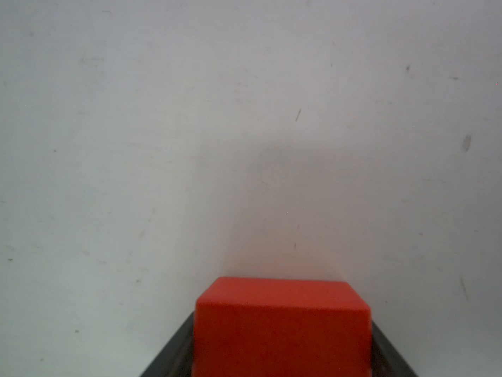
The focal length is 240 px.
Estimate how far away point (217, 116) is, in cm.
11.8
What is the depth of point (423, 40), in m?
0.12
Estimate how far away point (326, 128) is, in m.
0.12
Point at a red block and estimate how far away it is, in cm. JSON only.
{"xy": [284, 334], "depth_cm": 7.5}
